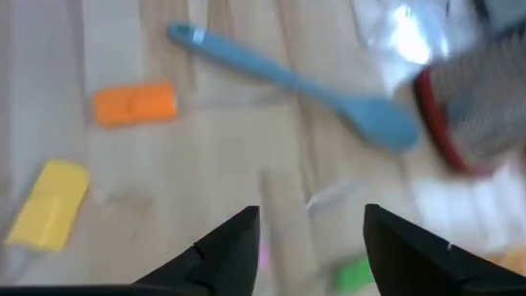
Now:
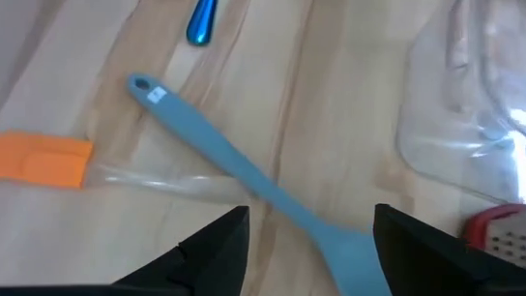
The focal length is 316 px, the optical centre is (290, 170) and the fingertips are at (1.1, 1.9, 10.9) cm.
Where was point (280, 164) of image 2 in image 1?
[294, 61]
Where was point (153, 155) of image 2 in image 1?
[210, 80]
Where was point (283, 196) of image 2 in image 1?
[304, 80]
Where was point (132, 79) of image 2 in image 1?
[174, 27]
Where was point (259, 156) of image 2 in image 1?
[277, 56]
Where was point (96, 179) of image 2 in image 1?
[182, 107]
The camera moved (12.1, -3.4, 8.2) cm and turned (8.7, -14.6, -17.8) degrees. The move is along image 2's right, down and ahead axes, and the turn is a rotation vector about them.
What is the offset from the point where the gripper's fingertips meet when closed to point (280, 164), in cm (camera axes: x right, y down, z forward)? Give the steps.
In image 1: (294, 61)
Lens distortion: small
Corrected for the turn = (294, 61) rotated by (-8.7, 14.6, 17.8) degrees = (400, 127)
Parallax in x = 400 − 280 = 120 px
Pixels from centre = 400 − 290 = 110 px
Depth = (focal length × move right − pixels from centre × move ahead) / parallax = (316 × 12.1 − 110 × 8.2) / 120 = (3823.6 − 902) / 120 = 2921.6 / 120 = 24.3 cm
Right of the camera = (x − centre x) × depth / focal length = (280 − 290) × 24.3 / 316 = -0.8 cm
Down from the camera = (y − centre y) × depth / focal length = (164 − 170) × 24.3 / 316 = -0.5 cm
From the fingertips = (right, down, depth) − fingertips = (-0.8, -0.5, 24.3) − (1.1, 1.9, 10.9) = (-1.9, -2.4, 13.4) cm
Between the fingers? no
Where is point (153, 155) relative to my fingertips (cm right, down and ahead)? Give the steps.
In image 1: (210, 80)
Lens distortion: small
Corrected for the turn = (210, 80) rotated by (-8.7, 14.6, 17.8) degrees = (315, 124)
Parallax in x = 315 − 153 = 162 px
Pixels from centre = 315 − 290 = 25 px
Depth = (focal length × move right − pixels from centre × move ahead) / parallax = (316 × 12.1 − 25 × 8.2) / 162 = (3823.6 − 205) / 162 = 3618.6 / 162 = 22.3 cm
Right of the camera = (x − centre x) × depth / focal length = (153 − 290) × 22.3 / 316 = -9.7 cm
Down from the camera = (y − centre y) × depth / focal length = (155 − 170) × 22.3 / 316 = -1.1 cm
From the fingertips = (right, down, depth) − fingertips = (-9.7, -1.1, 22.3) − (1.1, 1.9, 10.9) = (-10.8, -3.0, 11.4) cm
Between the fingers? no
